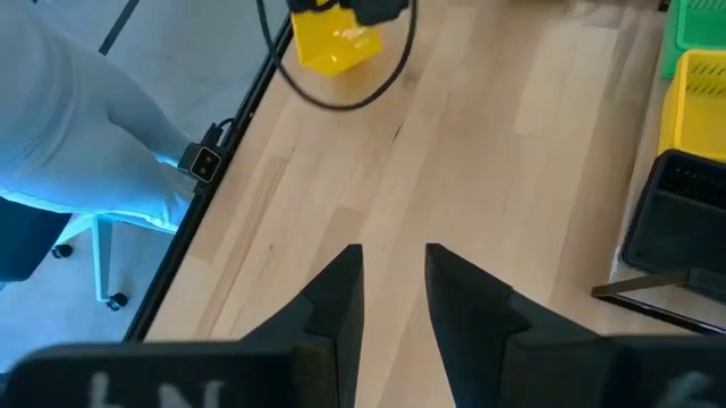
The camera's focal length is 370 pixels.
Question: would 50 cm of forward travel leave the gripper short of the black basket at pixel (676,231)
(yes/no)
Answer: No

Question: For the black basket at pixel (676,231), what's the left/right correction for the gripper?
Answer: Right 30.2 cm

